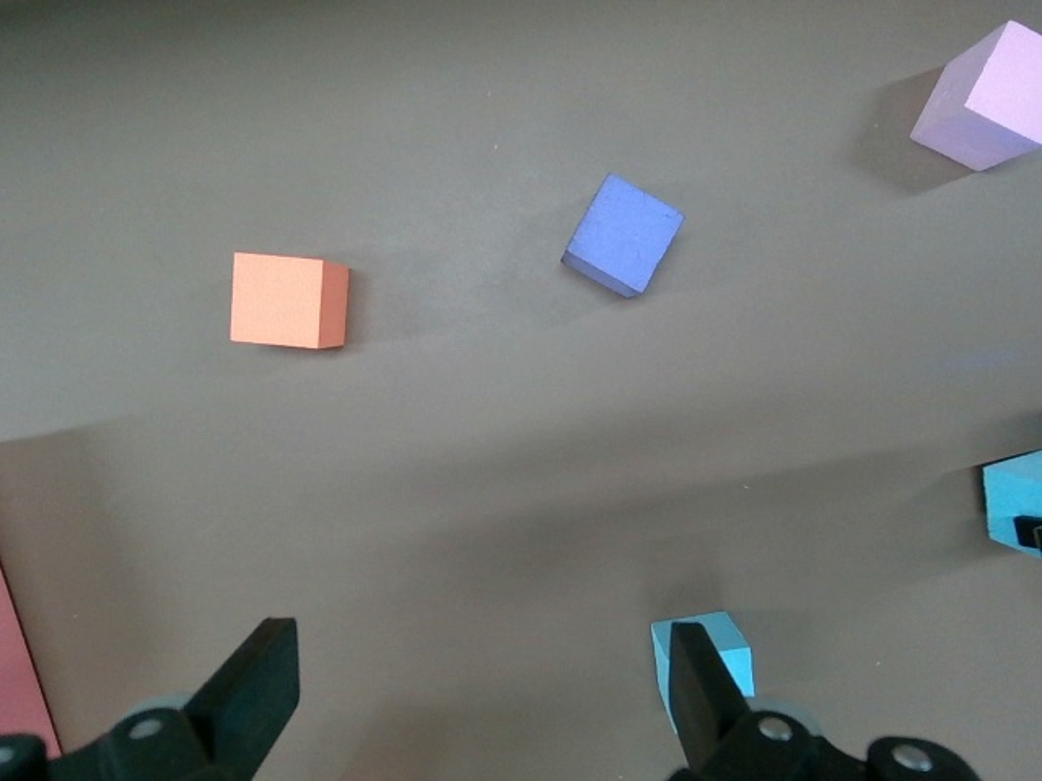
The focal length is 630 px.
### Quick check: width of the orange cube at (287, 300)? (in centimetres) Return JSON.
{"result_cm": 7.8}

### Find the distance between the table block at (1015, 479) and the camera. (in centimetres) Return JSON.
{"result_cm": 45.5}

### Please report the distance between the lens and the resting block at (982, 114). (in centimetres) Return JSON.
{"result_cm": 41.2}

